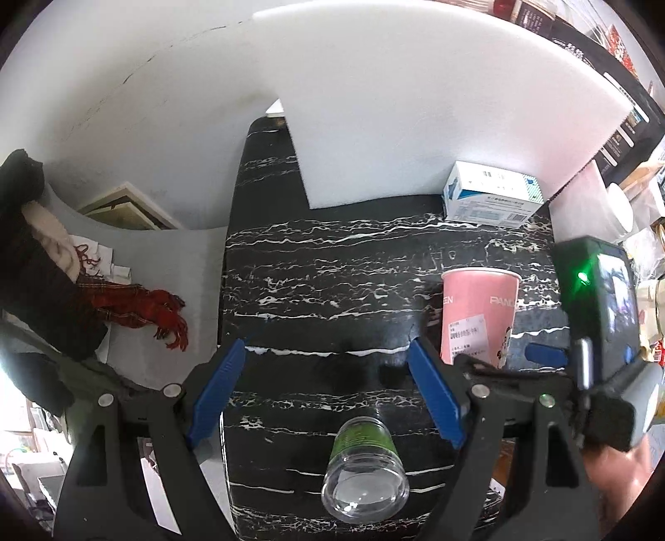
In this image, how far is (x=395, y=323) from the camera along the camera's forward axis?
0.881 ft

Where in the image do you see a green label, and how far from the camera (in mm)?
[363,438], 169 mm

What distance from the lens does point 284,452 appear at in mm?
234

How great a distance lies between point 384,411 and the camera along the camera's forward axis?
9.42 inches

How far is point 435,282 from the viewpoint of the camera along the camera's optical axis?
0.277m

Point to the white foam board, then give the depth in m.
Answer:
(415, 104), 0.177 m

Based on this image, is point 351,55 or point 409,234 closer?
point 351,55

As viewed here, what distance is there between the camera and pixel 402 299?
0.276 m

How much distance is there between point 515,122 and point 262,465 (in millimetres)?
459

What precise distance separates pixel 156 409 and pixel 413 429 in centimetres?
26.1

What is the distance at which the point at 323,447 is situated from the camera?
23.3 cm

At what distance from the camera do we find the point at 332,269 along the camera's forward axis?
0.975 feet

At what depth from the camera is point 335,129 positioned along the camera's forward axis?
0.212m

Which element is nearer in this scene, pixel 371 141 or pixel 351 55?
pixel 351 55

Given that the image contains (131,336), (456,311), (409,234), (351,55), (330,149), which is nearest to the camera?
(351,55)

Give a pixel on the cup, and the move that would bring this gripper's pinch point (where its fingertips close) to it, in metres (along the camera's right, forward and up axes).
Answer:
(477, 312), offset (0.135, 0.067, -0.007)

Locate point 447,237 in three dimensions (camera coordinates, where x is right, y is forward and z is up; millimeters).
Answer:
(150, 292, 36)

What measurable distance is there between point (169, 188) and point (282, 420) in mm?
658

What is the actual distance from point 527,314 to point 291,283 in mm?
303

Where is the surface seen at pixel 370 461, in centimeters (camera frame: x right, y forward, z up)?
(2.7, 12.6, -12.4)
